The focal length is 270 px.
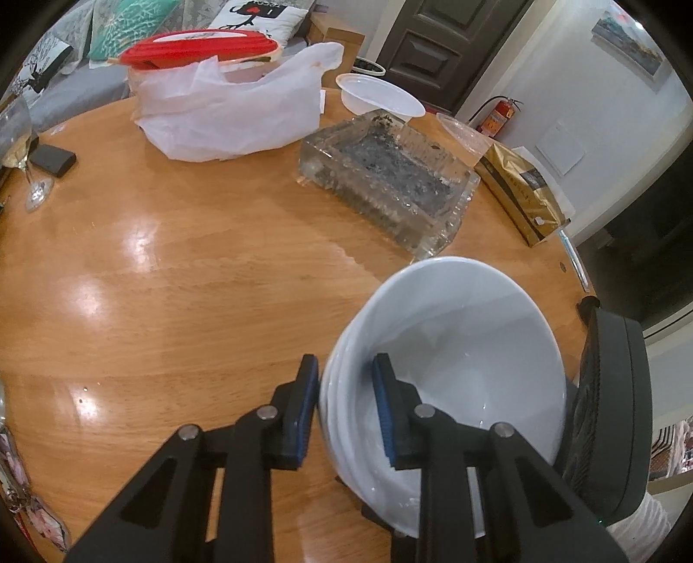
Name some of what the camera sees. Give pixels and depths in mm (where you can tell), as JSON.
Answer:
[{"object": "wine glass", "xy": [17, 147]}, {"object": "white plastic bag", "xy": [230, 117], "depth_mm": 158}, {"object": "wooden bench", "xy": [182, 303], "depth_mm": 153}, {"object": "square glass dish", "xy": [386, 178]}, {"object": "empty white plastic bowl", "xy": [381, 98], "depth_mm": 358}, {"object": "red lid", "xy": [199, 46]}]

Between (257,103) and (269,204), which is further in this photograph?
(269,204)

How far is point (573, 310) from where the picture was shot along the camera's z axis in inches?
12.06

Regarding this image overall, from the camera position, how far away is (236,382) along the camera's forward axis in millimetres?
146

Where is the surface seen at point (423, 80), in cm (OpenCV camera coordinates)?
(58.6, -159.0, 145.2)

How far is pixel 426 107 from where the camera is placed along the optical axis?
5.357ft

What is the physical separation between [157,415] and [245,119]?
218mm

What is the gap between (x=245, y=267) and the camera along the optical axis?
0.178m

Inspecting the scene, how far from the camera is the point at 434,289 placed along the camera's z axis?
12.7 centimetres

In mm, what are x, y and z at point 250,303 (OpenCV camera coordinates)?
(-63, 7, 169)

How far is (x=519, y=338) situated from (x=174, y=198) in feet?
0.884

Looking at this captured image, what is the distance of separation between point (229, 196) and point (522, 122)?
210.3 centimetres

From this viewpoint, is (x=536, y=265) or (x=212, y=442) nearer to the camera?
(x=212, y=442)

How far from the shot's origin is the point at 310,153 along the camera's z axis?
0.665ft

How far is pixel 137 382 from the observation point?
122 mm

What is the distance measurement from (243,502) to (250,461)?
0.046 feet

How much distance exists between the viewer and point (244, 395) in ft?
0.471

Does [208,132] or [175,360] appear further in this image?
[208,132]
